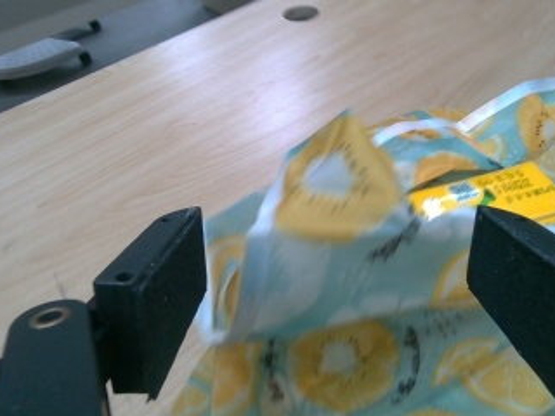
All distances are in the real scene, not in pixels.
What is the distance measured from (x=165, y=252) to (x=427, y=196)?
106 mm

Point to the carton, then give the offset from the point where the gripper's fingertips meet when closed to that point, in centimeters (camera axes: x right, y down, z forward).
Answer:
(503, 193), offset (7.4, -1.3, 3.0)

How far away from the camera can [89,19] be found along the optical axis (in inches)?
51.16

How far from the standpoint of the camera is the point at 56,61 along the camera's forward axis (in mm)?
1618

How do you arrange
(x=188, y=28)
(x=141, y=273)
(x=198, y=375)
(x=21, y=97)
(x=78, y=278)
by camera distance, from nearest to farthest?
(x=141, y=273)
(x=198, y=375)
(x=78, y=278)
(x=21, y=97)
(x=188, y=28)

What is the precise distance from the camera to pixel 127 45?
174.7 centimetres

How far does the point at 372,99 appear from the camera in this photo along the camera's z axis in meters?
0.37

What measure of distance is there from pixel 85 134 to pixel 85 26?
6.103 ft

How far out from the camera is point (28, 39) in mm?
1215

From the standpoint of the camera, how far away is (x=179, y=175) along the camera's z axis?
13.06 inches

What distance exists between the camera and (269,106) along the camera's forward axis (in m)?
0.38

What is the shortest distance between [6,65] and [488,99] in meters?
1.81

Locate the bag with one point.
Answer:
(337, 182)

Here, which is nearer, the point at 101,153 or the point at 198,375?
the point at 198,375

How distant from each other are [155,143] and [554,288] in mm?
352

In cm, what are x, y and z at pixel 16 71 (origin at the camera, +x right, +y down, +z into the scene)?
(-105.1, -55.0, 156.5)

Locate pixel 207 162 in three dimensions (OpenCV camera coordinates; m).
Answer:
(-0.062, -0.041, 0.339)

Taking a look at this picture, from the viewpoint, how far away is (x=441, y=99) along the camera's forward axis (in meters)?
0.36

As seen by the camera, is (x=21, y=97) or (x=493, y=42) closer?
(x=493, y=42)
